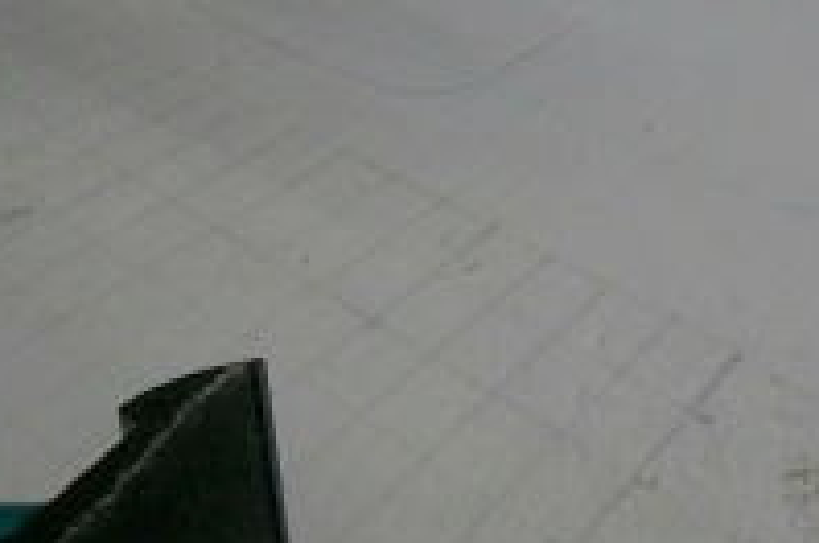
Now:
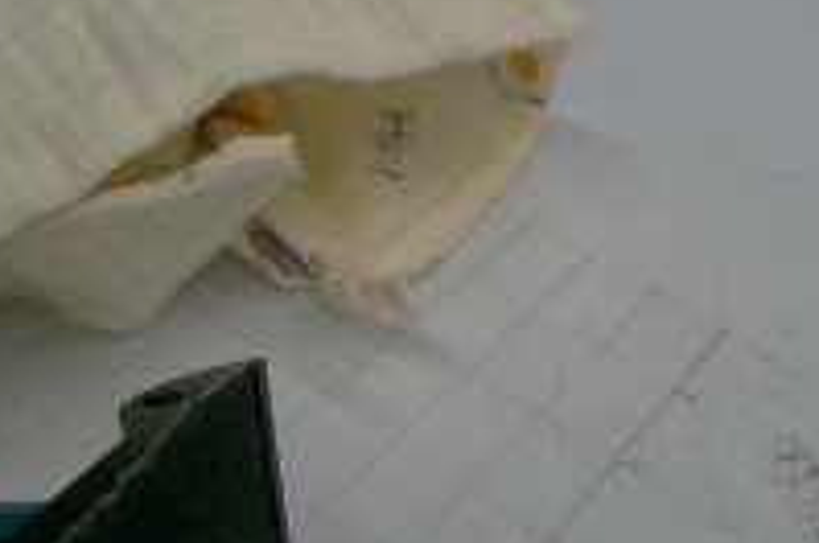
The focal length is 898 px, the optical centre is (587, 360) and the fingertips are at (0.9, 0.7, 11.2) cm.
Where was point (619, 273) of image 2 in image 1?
[637, 301]
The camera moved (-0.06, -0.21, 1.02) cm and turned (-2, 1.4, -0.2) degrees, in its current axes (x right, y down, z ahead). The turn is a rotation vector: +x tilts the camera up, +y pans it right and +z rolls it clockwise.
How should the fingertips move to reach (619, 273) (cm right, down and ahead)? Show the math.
Same point in image 1: (637, 301)
Lens distortion: small
Corrected for the turn = (637, 301) rotated by (2, -1.4, 0.2) degrees = (615, 270)
Parallax in x = 615 - 619 = -4 px, too small to triangulate
Depth ≈ 22.3 cm
Right of the camera = (x - centre x) * depth / focal length = (619 - 587) * 22.3 / 898 = 0.8 cm
Down from the camera = (y - centre y) * depth / focal length = (273 - 360) * 22.3 / 898 = -2.2 cm
From the fingertips = (right, down, depth) - fingertips = (0.8, -2.2, 22.3) - (0.9, 0.7, 11.2) = (-0.1, -2.9, 11.1) cm
Between the fingers? no
